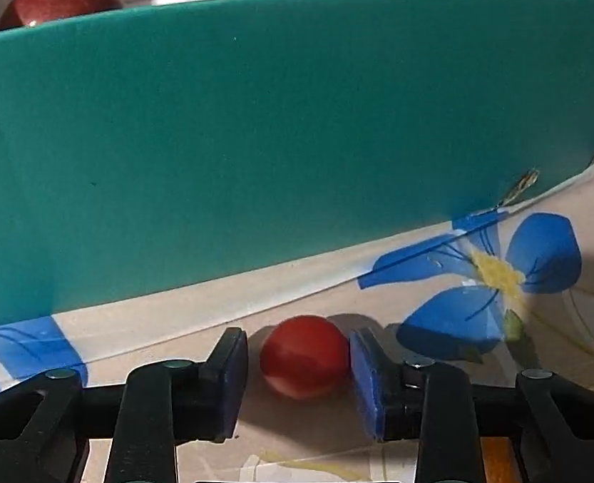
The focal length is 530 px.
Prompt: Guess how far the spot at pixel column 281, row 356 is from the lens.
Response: About 0.136 meters.

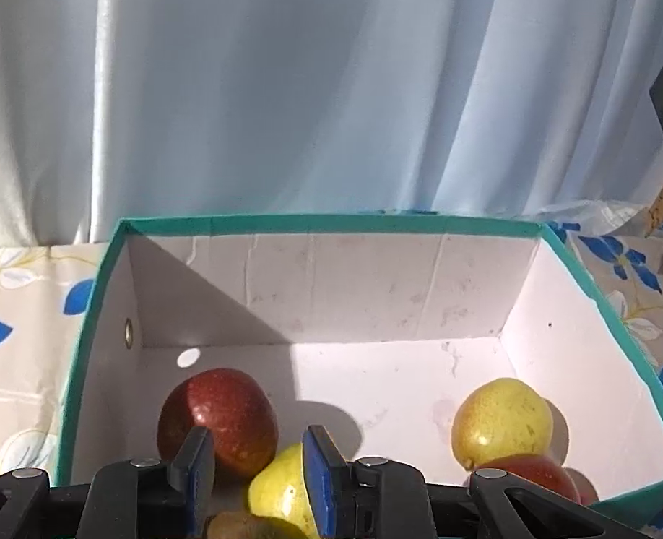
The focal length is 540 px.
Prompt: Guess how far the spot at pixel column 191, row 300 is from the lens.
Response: About 0.349 meters.

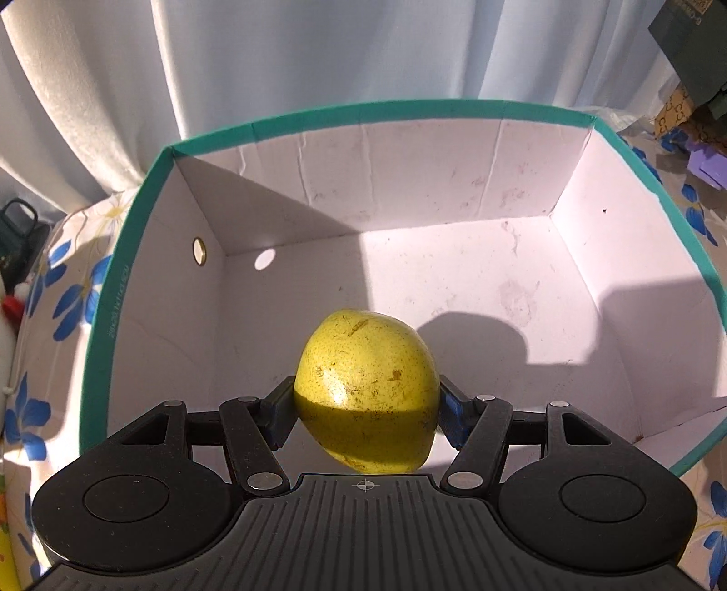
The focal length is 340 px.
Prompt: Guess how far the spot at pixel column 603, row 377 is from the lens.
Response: About 0.188 meters.

